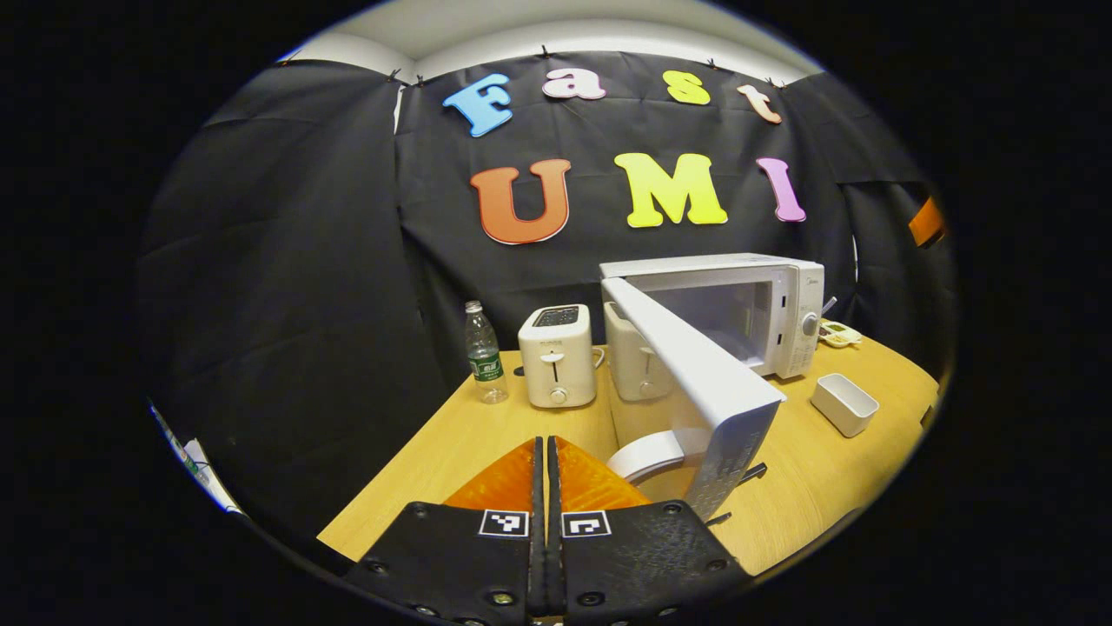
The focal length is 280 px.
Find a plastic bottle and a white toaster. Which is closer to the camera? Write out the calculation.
Plastic bottle: at (484, 359), depth ≈ 49.0 cm
White toaster: at (553, 336), depth ≈ 44.0 cm
Comparison: 44.0 < 49.0
Answer: white toaster
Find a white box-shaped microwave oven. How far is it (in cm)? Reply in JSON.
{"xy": [747, 296], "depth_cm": 45.7}
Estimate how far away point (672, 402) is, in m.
0.128
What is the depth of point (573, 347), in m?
0.442
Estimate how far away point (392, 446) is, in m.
0.682
